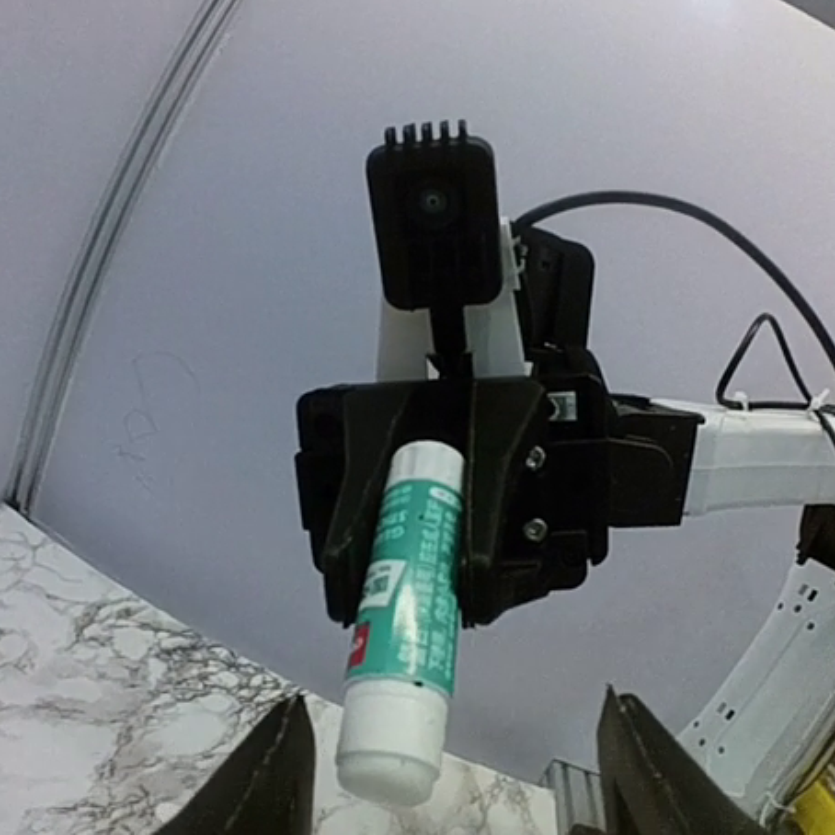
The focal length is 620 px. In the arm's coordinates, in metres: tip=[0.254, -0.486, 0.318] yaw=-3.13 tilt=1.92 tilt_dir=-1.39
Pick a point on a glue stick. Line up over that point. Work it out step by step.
Glue stick: pixel (400, 674)
Spot straight below the gripper: (456, 731)
Offset right in the picture ≈ -0.012 m
Offset up in the picture ≈ 0.002 m
Picture right, in the arm's axes = (cos(yaw), sin(yaw)) = (cos(-3.13), sin(-3.13)) = (-1.000, -0.012)
Picture up, in the arm's axes = (-sin(yaw), cos(yaw)) = (0.012, -1.000)
Move = offset right × picture right + offset up × picture up = -0.012 × (-1.000, -0.012) + 0.002 × (0.012, -1.000) = (0.012, -0.002) m
Goal = tip + move = (0.254, -0.486) + (0.012, -0.002) = (0.266, -0.488) m
Distance to move = √(0.012² + (-0.002)²) = 0.012 m
Lined up to begin with (within 0.02 m)? 0.012 < 0.02, so yes
